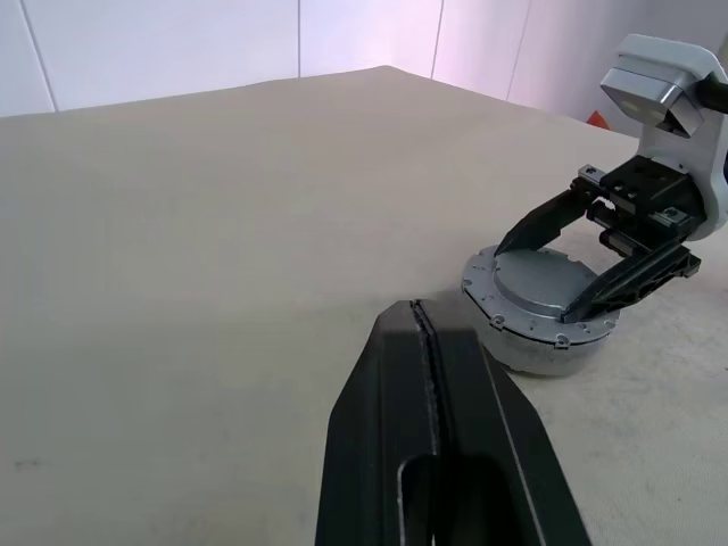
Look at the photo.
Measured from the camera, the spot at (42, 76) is 22.1 in away.
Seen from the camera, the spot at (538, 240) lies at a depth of 11.7 in.
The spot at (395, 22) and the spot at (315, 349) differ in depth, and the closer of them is the spot at (315, 349).
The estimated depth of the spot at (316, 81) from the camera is 32.3 in.
